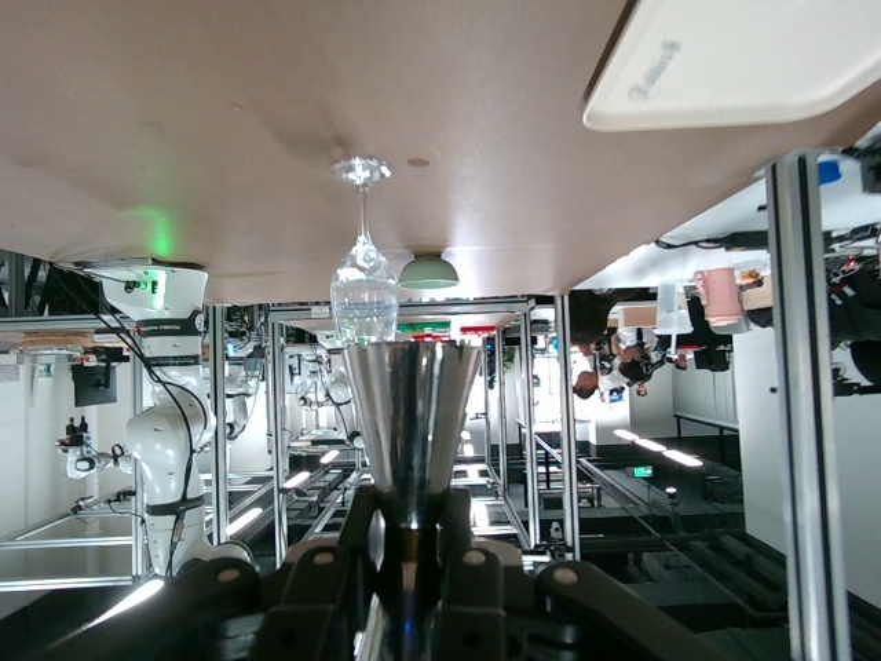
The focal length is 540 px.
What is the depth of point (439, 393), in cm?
14.3
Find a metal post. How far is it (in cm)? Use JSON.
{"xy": [815, 565], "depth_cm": 55.8}
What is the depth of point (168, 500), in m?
1.053
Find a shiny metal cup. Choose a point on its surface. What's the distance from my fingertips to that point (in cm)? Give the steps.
Where the fingertips would meet: at (411, 538), depth ~ 16.4 cm
Shiny metal cup: at (410, 386), depth ~ 14.1 cm
Forward = object depth - fingertip depth = 14.1 - 16.4 = -2.3 cm
Right of the fingertips ~ 0.1 cm
Down from the fingertips ~ -4.9 cm
Straight-line distance = sqrt(forward**2 + right**2 + down**2) = sqrt((-2.3)**2 + 0.1**2 + (-4.9)**2) = 5.4 cm
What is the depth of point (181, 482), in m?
1.057
